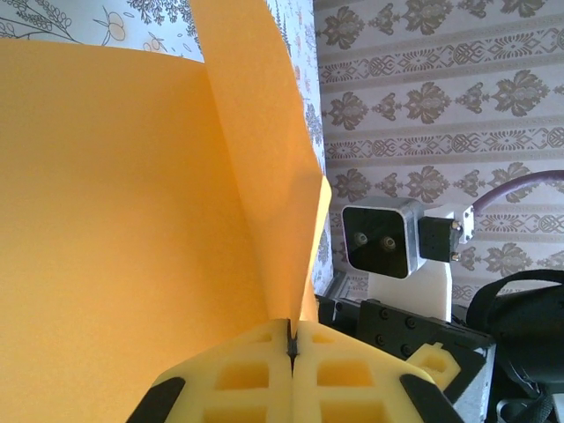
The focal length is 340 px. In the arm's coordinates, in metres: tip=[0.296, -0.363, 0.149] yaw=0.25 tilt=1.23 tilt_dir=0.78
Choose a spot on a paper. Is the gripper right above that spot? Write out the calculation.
Paper: pixel (132, 277)
Going straight down, the gripper lands at: (32, 305)
Error right in the image ≈ 0.036 m
Error up in the image ≈ 0.006 m
Image right, in the arm's axes = (cos(yaw), sin(yaw)) = (cos(0.25), sin(0.25)) = (0.969, 0.247)
Image up, in the arm's axes = (-sin(yaw), cos(yaw)) = (-0.247, 0.969)
Move = error right × image right + error up × image up = 0.036 × (0.969, 0.247) + 0.006 × (-0.247, 0.969) = (0.033, 0.015) m
New position = tip + move = (0.296, -0.363) + (0.033, 0.015) = (0.329, -0.348) m
Length of the move = √(0.033² + 0.015²) = 0.036 m
Lined up (within 0.02 m)? 0.036 ≥ 0.02, so no
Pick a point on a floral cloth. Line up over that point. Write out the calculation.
Floral cloth: pixel (150, 25)
Going straight down, the gripper lands at: (32, 305)
Error right in the image ≈ 0.075 m
Error up in the image ≈ 0.160 m
Image right, in the arm's axes = (cos(yaw), sin(yaw)) = (cos(0.25), sin(0.25)) = (0.969, 0.247)
Image up, in the arm's axes = (-sin(yaw), cos(yaw)) = (-0.247, 0.969)
Move = error right × image right + error up × image up = 0.075 × (0.969, 0.247) + 0.160 × (-0.247, 0.969) = (0.033, 0.174) m
New position = tip + move = (0.296, -0.363) + (0.033, 0.174) = (0.329, -0.189) m
Length of the move = √(0.033² + 0.174²) = 0.177 m
Already lined up (within 0.02 m)? 0.177 ≥ 0.02, so no
